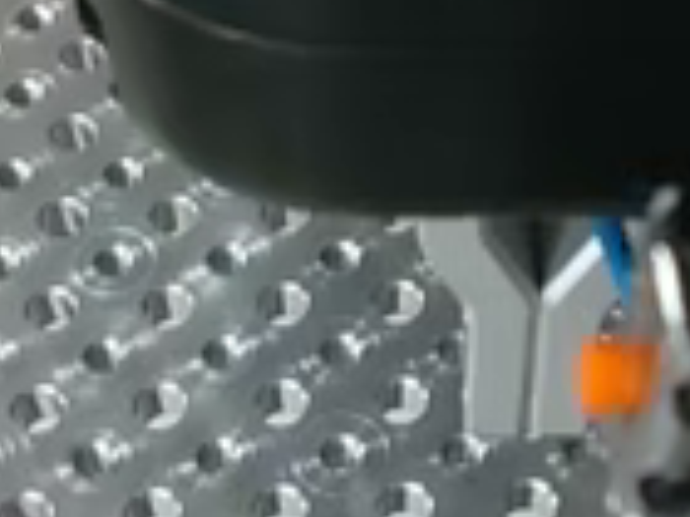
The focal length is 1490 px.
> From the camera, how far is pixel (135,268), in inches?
Roughly 10.5 inches.
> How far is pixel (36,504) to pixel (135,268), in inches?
Roughly 1.9 inches.
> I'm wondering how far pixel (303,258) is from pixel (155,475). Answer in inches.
Roughly 1.9 inches.
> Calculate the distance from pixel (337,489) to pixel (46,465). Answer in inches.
Roughly 1.9 inches.
